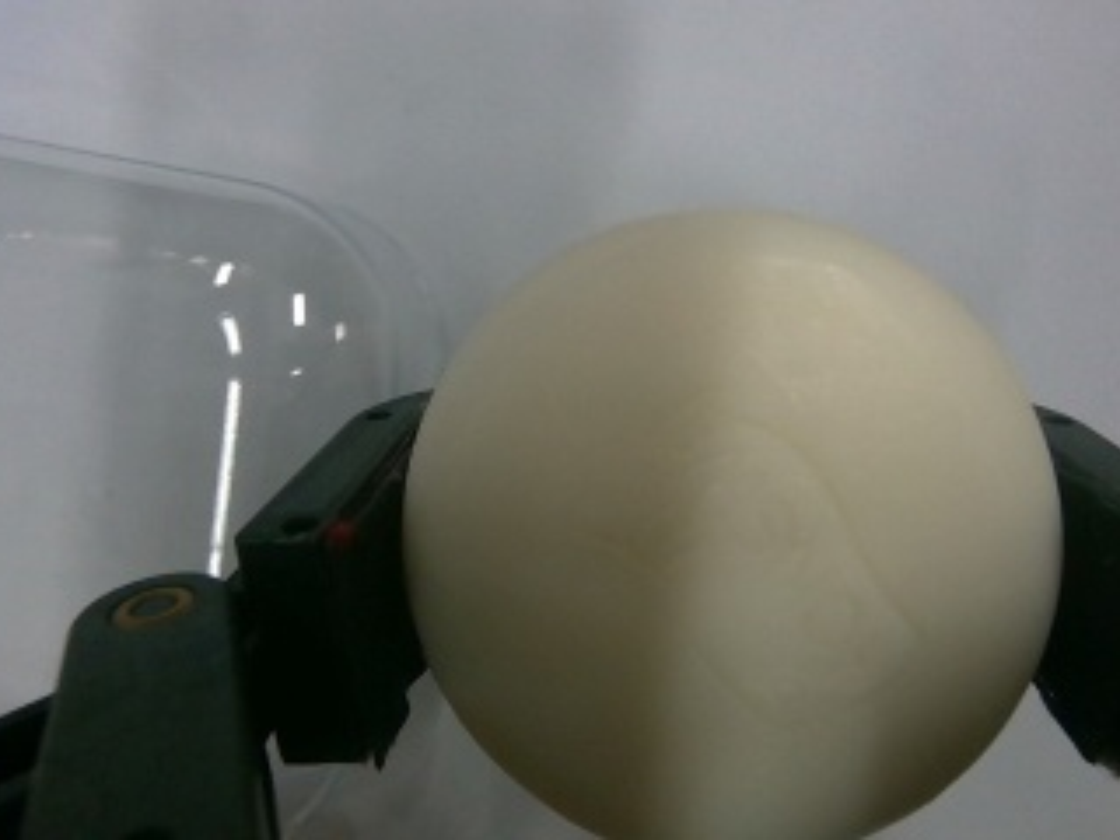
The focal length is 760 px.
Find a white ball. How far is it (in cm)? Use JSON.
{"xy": [733, 505], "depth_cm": 6.6}
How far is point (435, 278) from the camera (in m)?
0.118
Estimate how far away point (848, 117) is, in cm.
11.3
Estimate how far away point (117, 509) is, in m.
0.124
